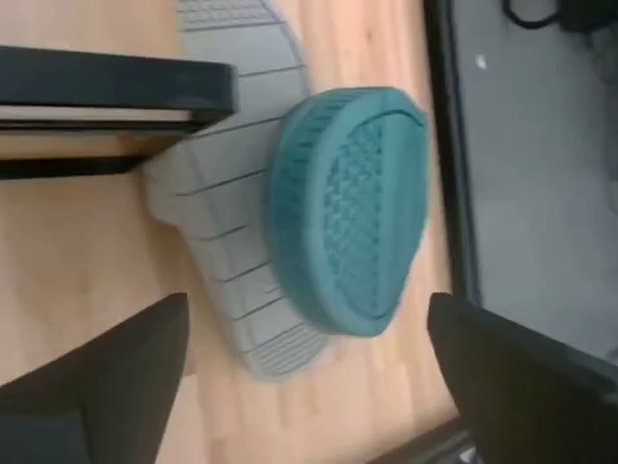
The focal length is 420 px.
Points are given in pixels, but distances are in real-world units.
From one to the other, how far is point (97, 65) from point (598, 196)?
8.681 feet

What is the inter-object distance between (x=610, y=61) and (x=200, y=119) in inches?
109.27

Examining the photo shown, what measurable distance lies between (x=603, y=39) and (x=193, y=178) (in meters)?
2.689

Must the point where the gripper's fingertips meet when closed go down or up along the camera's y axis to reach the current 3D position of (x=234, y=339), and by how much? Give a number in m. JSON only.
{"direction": "down", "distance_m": 0.044}

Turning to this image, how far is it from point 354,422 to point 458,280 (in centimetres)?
16.1

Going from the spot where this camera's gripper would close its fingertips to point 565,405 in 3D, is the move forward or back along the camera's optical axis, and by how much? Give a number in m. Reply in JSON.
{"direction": "back", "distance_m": 0.042}

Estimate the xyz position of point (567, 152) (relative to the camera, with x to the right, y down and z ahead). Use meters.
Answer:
(1.234, -0.379, 2.088)

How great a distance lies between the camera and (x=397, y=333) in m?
0.364

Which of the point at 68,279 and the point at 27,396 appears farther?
the point at 68,279

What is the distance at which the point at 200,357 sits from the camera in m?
0.268

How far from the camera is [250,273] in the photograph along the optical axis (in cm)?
23.6

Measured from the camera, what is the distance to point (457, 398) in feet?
0.317

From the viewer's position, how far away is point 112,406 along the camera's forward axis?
2.44 inches

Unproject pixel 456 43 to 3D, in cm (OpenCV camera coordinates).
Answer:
(13.1, -16.9, 38.4)

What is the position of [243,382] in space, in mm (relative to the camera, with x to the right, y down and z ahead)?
(-46, 105, 286)

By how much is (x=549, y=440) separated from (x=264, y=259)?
18.3cm

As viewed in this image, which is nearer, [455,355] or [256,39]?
[455,355]

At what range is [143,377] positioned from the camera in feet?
0.240

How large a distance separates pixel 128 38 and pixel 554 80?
2.246 m

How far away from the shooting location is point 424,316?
1.254 feet

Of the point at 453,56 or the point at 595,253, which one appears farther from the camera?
the point at 595,253

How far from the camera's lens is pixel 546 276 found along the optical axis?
201.9cm

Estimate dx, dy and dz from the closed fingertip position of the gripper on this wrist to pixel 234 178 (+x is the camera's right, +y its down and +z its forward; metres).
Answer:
(-0.042, -0.048, 0.110)

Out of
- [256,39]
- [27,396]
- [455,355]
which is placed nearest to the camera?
[27,396]

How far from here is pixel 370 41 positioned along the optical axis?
1.146ft

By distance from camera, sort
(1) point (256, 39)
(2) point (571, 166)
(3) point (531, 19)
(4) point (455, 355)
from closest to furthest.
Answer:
(4) point (455, 355), (1) point (256, 39), (3) point (531, 19), (2) point (571, 166)

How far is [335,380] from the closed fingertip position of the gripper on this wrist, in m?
0.242
